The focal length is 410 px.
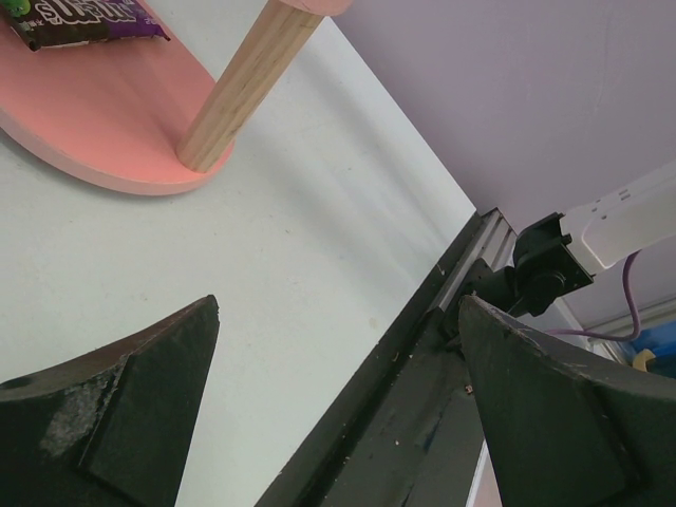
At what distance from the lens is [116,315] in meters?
0.251

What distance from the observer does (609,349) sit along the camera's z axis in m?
0.830

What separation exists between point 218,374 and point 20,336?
0.112 meters

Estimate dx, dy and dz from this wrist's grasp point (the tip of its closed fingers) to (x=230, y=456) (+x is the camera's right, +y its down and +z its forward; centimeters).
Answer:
(-6.7, 10.7, 10.6)

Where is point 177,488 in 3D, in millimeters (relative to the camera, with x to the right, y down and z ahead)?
(-46, 65, 114)

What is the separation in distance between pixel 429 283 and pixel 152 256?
0.335 metres

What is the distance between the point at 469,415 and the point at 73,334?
1.193 feet

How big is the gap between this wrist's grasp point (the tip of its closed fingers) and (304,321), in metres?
0.205

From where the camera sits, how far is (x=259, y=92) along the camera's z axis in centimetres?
26.2

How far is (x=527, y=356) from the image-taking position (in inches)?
3.75

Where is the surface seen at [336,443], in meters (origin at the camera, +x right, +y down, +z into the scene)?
(-0.004, 0.142, 0.313)

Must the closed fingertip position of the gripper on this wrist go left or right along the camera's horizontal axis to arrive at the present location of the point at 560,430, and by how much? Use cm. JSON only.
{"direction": "right", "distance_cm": 4.5}

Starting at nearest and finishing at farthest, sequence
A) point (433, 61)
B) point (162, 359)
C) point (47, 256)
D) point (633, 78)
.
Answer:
1. point (162, 359)
2. point (47, 256)
3. point (633, 78)
4. point (433, 61)

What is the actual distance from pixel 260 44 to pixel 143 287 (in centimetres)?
16.9

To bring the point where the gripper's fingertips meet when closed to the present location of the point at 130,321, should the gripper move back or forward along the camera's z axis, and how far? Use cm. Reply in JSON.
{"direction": "forward", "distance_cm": 10.5}

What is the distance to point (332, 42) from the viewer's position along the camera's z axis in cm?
67.7

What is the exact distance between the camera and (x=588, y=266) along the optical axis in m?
0.422

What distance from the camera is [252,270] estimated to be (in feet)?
1.110

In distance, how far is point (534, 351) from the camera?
0.093 m

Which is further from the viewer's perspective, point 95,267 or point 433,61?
point 433,61

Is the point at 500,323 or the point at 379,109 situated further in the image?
the point at 379,109

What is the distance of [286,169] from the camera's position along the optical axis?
1.416 feet

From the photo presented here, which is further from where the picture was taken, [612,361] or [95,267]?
[95,267]

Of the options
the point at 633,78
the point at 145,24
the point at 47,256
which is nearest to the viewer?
the point at 47,256

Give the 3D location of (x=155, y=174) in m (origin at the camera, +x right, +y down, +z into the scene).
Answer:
(-0.130, -0.057, 0.286)

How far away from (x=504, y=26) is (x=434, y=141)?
0.702 ft

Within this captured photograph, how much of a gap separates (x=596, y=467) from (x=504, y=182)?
29.80 inches
